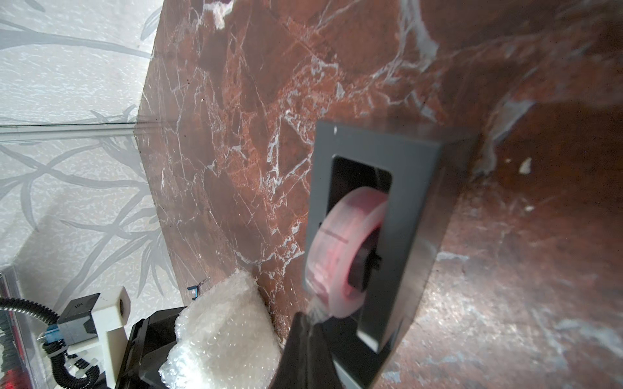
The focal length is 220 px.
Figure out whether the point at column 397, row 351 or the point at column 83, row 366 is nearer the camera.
the point at column 397, row 351
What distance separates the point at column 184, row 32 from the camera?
27.2 centimeters
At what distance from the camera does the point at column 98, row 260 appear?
66.8 centimeters
